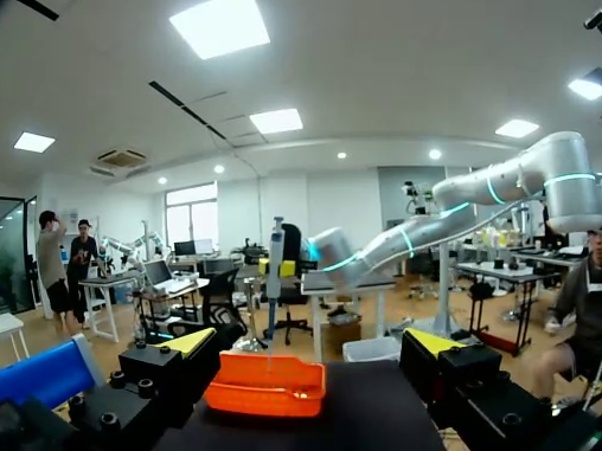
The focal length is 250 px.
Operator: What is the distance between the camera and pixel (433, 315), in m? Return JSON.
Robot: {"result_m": 2.79}
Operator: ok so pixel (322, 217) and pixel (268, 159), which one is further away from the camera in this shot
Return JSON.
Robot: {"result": "pixel (322, 217)"}
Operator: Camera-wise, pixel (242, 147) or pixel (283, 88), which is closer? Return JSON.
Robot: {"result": "pixel (283, 88)"}
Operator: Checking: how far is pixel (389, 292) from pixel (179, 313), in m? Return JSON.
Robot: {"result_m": 3.38}
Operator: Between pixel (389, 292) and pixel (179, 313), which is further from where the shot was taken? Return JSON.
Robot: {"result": "pixel (389, 292)"}
